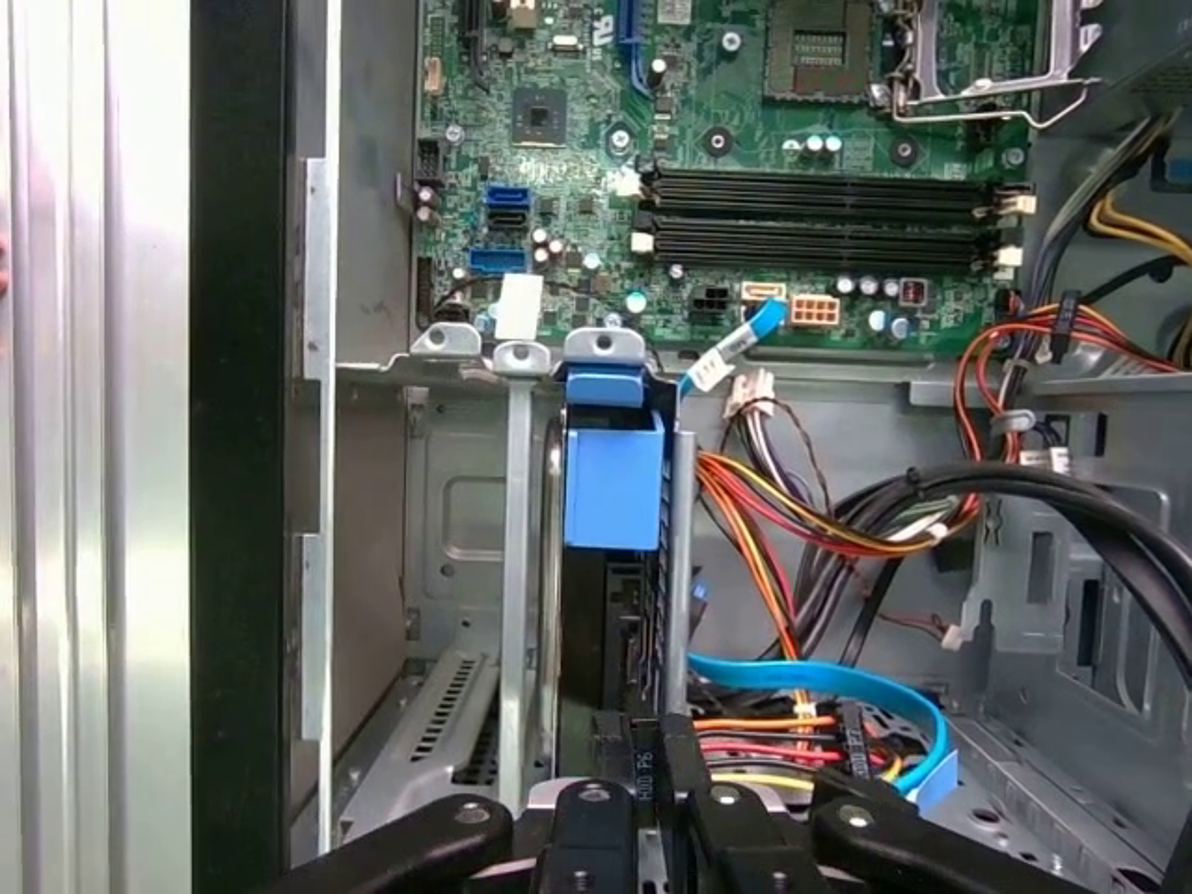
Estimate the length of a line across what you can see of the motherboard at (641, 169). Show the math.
Real size ~ 24.3 cm
Edge pixels: (418, 163), (1023, 180)
Apparent size = sqrt((1023 - 418)**2 + (180 - 163)**2) = 605 px
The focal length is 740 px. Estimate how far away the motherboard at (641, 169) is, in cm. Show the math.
Distance = focal length * real size / apparent size = 740 * 24.3 / 605 = 29.7 cm
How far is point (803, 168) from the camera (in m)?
0.295
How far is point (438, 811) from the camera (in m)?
0.103
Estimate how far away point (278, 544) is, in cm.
14.8
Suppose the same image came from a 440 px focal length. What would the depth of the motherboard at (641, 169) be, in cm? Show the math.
Distance = focal length * real size / apparent size = 440 * 24.3 / 605 = 17.7 cm
